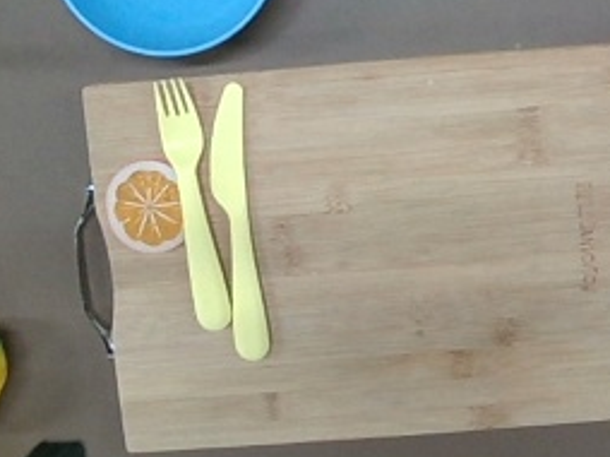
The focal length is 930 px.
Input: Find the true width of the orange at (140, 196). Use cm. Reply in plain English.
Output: About 4.5 centimetres.
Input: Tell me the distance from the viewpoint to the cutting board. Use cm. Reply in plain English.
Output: I'd say 57.3 centimetres.
